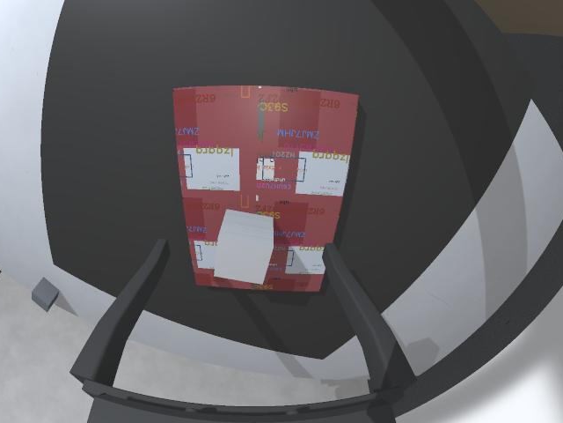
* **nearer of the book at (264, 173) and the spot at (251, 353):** The book at (264, 173).
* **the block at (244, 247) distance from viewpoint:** 0.153 m.
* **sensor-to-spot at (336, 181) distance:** 0.171 m.
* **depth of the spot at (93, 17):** 0.102 m.
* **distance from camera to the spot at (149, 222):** 0.195 m.
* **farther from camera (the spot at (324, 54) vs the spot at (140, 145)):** The spot at (140, 145).
